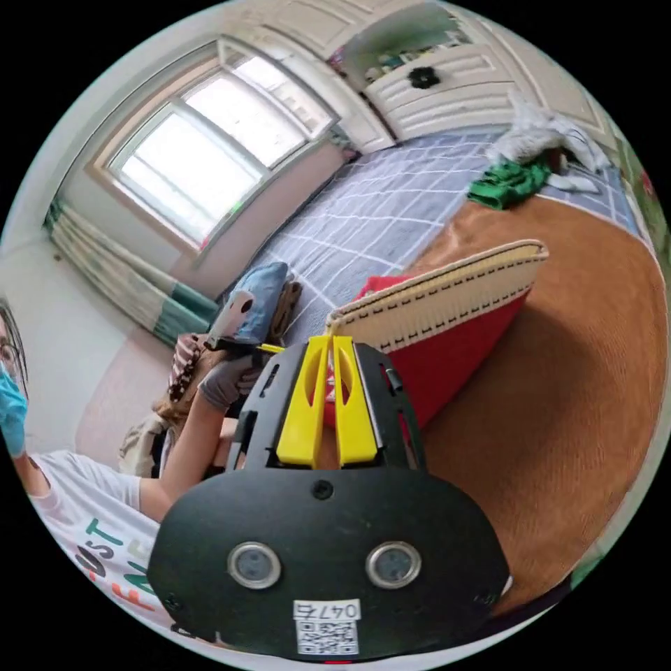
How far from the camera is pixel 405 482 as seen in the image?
1.82 inches

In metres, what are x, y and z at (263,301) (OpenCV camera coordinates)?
(-0.261, -0.143, 0.652)

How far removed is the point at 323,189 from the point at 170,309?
1.87 metres

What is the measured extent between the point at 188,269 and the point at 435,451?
2.20 meters

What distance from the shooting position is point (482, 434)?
231 millimetres

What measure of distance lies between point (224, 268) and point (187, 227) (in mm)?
734

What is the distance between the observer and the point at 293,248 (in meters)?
1.17

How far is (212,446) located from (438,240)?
77.3 cm

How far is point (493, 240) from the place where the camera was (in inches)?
14.69

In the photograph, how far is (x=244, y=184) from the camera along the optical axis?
1.62 metres

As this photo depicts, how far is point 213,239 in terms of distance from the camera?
149.0cm

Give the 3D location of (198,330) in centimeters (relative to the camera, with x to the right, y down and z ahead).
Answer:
(-126.2, -10.4, 151.9)

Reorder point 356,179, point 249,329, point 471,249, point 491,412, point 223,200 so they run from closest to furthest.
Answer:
point 491,412, point 471,249, point 249,329, point 356,179, point 223,200

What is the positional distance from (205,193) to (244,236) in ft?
2.72

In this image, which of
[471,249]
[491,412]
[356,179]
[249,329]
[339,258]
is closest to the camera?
[491,412]

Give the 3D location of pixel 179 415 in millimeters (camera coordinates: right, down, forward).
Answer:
(-459, 211, 437)

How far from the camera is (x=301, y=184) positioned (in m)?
1.59

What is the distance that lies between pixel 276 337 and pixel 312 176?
1.89 m

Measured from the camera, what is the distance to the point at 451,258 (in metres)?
0.43

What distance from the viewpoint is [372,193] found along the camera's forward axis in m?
0.93

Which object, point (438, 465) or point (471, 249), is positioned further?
point (471, 249)

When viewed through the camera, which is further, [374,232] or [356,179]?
[356,179]

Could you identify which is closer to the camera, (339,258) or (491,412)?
(491,412)
